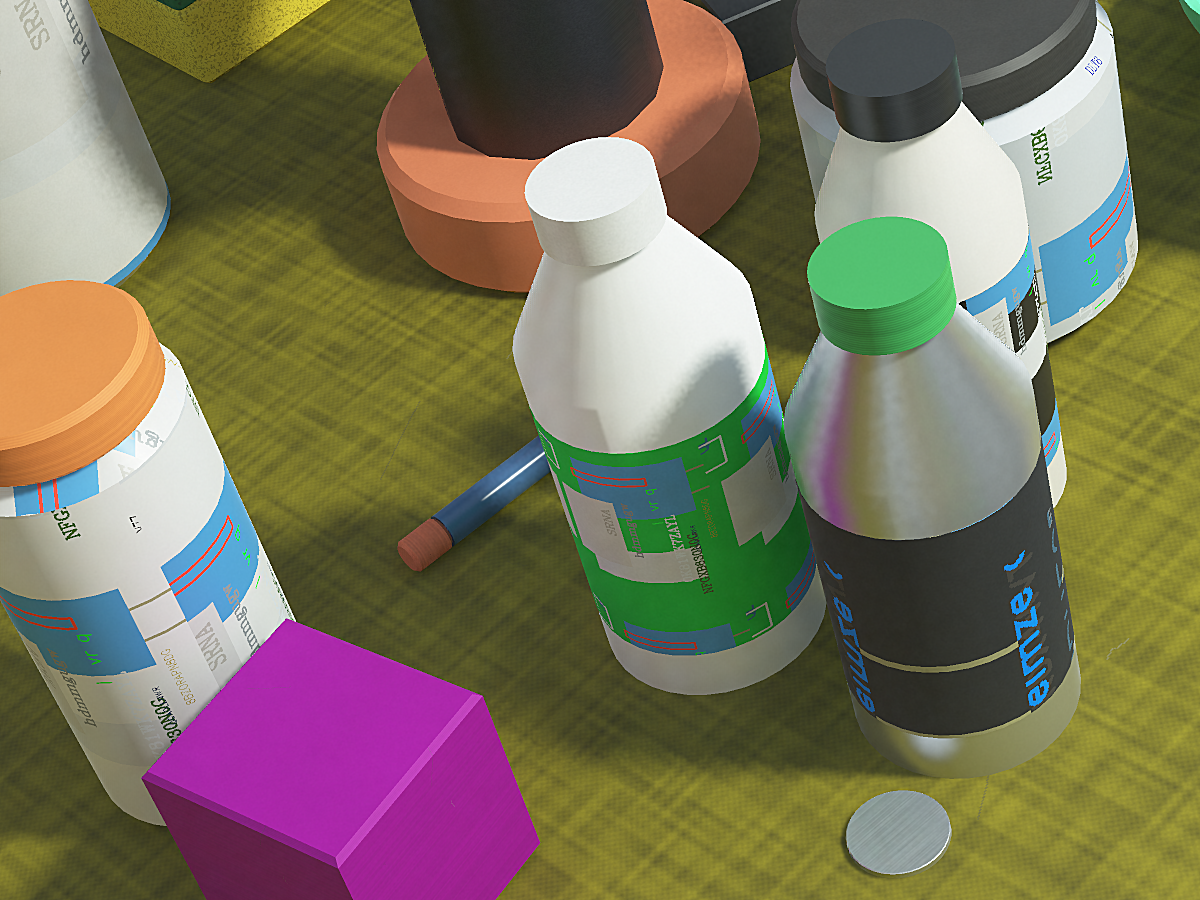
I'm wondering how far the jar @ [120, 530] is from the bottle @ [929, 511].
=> Approximately 18 centimeters.
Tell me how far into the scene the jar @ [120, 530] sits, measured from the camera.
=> Approximately 61 centimeters.
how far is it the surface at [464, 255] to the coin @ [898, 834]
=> Approximately 26 centimeters.
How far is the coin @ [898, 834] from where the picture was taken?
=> Approximately 63 centimeters.
